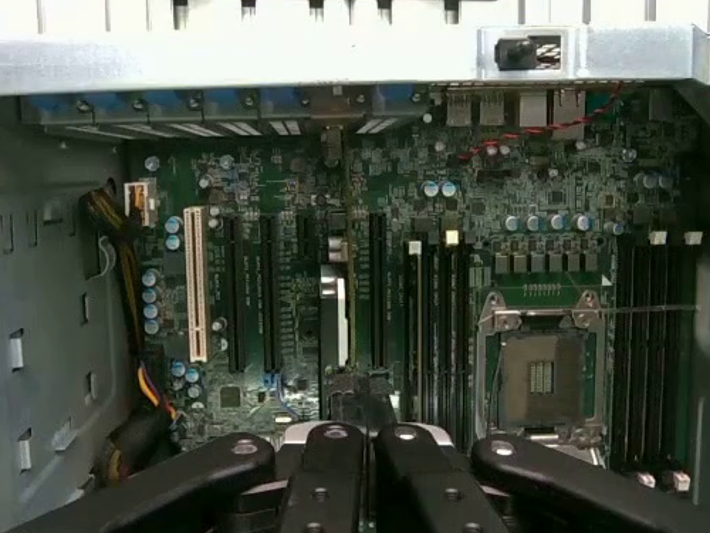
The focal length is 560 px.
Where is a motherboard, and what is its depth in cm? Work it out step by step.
Position in the image: (442, 267)
Edge pixels: (142, 270), (683, 278)
Size in pixels = √((683 − 142)² + (278 − 270)²) = 541 px
True size ≈ 31.1 cm
Depth = focal length × true size / size in pixels = 560 × 31.1 / 541 = 32.2 cm
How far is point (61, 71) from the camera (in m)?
0.16
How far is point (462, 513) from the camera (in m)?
0.08
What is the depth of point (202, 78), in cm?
16.2
